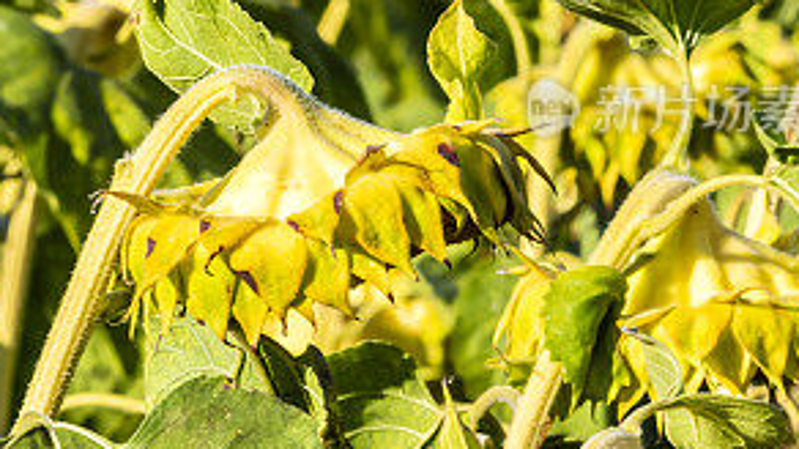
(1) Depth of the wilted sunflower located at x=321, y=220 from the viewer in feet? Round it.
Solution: 6 feet
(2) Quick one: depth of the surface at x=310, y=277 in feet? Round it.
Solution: 6 feet
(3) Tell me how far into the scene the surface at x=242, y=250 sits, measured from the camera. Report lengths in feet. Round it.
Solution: 6 feet
